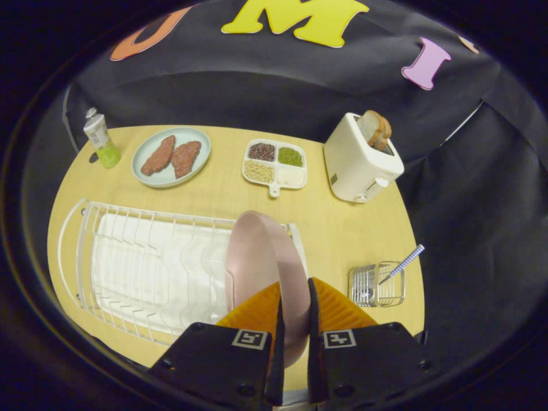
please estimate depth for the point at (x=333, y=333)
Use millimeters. 61 millimeters.
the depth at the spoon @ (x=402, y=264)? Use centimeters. 25 centimeters.
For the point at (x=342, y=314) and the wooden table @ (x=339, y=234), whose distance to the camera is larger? The wooden table @ (x=339, y=234).
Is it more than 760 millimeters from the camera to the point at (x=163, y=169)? No.
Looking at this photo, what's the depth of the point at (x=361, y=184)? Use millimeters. 387 millimeters.
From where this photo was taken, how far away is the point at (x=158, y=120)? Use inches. 19 inches.
